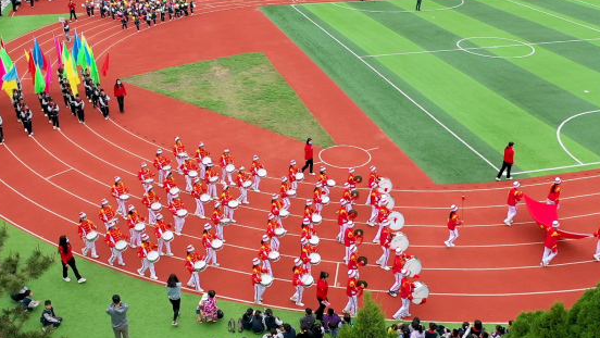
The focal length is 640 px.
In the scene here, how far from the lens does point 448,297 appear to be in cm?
1814

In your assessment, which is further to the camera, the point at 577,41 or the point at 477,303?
the point at 577,41

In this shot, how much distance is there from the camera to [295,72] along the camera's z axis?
118ft

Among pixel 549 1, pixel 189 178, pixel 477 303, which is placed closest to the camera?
pixel 477 303

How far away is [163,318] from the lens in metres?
17.0

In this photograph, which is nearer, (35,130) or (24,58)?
(35,130)

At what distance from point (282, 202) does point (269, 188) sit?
7.93 feet

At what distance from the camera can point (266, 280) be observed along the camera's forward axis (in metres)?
17.1

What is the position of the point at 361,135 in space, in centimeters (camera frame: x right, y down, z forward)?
(268, -147, 2808)

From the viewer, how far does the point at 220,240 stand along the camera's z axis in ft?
62.2

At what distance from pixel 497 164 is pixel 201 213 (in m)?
11.9

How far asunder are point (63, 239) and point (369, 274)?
8.85m

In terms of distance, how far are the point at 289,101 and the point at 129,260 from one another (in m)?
14.4

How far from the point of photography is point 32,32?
140 ft

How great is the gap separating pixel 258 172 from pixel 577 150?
13.5 metres

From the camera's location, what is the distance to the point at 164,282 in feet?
60.9

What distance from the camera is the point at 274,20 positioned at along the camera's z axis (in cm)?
4637

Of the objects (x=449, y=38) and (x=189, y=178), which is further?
(x=449, y=38)

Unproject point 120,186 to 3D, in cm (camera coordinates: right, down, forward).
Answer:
(-606, 59, 2139)

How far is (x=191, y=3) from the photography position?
47.4m

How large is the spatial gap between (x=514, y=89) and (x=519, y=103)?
1929mm

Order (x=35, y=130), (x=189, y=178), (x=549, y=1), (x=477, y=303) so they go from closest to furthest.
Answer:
(x=477, y=303) → (x=189, y=178) → (x=35, y=130) → (x=549, y=1)

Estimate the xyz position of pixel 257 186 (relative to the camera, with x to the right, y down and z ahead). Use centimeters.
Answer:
(-157, 64, 2338)
